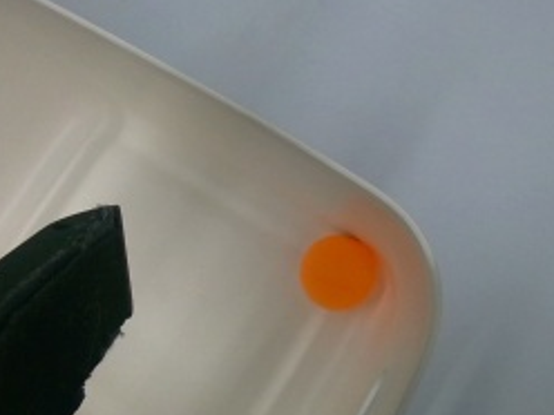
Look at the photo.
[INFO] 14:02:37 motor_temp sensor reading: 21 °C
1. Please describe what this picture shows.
An orange, round object rests in the corner of a cream-coloured tray on a pale surface, with a dark gripper finger visible at the left edge.
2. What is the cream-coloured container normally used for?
It is normally used for holding or carrying small items.
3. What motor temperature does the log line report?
The log line reports a motor temperature of 21 °C.
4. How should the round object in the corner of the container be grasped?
Gently, from above, avoiding the container walls.
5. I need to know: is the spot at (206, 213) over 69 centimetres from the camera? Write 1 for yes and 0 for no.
0
